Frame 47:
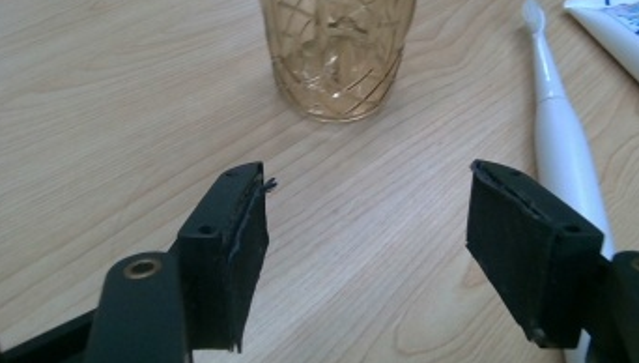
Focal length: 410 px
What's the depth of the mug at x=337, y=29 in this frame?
~165 mm
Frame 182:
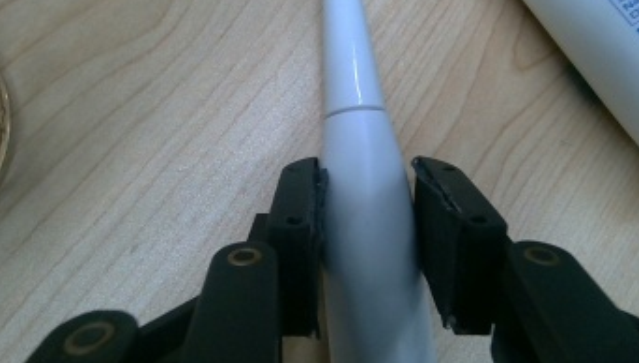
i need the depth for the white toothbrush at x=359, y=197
~88 mm
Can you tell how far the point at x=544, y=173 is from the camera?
~119 mm
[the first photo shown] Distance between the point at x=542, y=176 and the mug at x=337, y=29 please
~126 mm
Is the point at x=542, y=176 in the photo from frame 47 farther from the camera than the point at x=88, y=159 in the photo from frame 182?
yes
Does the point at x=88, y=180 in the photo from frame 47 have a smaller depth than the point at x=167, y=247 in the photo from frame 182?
no
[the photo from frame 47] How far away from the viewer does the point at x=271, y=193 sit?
~209 mm
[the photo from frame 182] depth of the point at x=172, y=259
~109 mm
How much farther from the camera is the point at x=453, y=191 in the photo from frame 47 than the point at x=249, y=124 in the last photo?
94 mm
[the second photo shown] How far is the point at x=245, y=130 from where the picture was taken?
~114 mm
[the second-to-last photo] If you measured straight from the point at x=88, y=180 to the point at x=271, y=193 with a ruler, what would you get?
~96 mm
